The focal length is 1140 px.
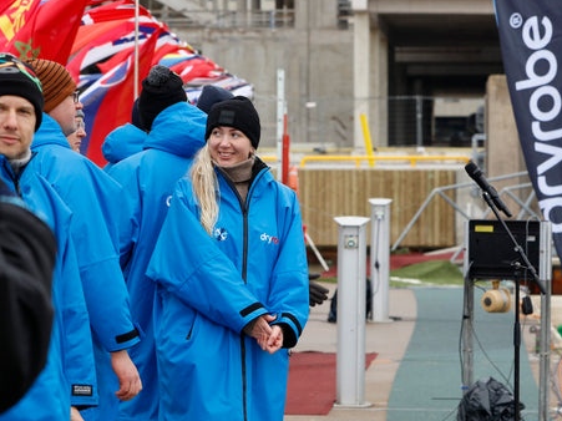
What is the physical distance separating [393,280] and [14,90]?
16.4 meters

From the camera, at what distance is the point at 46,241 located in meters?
1.91

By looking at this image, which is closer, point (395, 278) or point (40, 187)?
point (40, 187)

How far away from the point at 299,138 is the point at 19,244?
42.8 metres

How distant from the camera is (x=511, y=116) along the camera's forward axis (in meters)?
22.6

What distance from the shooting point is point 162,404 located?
4.74 m

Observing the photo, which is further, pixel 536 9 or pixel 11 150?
pixel 536 9

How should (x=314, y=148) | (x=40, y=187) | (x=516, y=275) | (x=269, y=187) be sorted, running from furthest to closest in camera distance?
(x=314, y=148) > (x=516, y=275) > (x=269, y=187) > (x=40, y=187)

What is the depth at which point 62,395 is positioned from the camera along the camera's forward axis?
309 cm

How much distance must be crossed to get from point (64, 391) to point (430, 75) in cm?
5689

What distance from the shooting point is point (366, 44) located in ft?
125

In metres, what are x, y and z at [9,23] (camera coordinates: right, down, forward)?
(-1.92, -1.33, 7.98)

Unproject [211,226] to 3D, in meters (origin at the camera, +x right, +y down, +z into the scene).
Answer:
(-0.29, 0.06, 4.73)

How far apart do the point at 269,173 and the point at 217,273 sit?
0.60 m

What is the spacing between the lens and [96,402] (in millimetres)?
3530

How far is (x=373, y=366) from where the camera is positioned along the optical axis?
428 inches

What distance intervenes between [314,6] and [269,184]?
159 feet

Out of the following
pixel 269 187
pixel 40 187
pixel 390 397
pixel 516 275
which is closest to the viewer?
pixel 40 187

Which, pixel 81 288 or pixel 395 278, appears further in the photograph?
pixel 395 278

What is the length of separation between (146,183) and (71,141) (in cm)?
97

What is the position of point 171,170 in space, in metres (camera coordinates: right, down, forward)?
(-0.52, -0.19, 5.43)

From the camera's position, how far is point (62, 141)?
3.99 meters

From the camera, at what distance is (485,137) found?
23.7m
